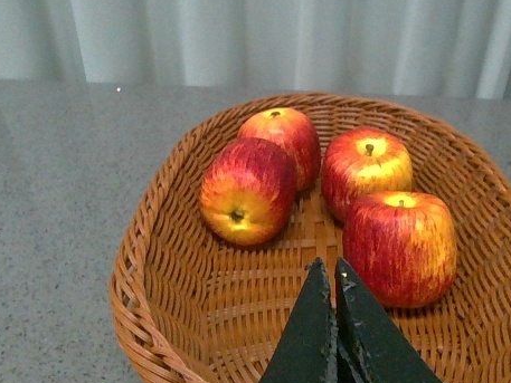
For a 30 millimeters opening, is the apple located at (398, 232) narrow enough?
no
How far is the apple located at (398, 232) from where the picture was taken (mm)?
around 240 millimeters
